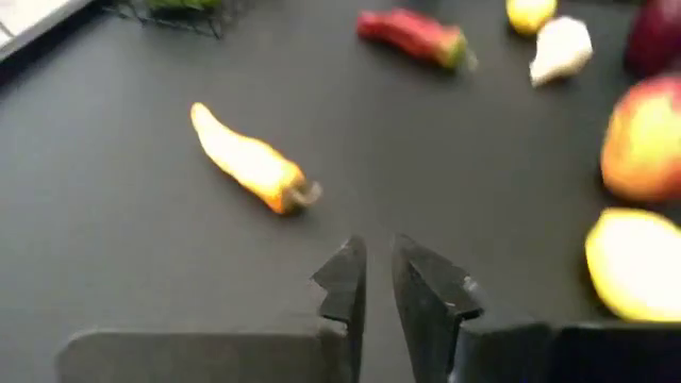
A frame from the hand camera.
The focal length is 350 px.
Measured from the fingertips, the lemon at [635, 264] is 18.7 cm away.
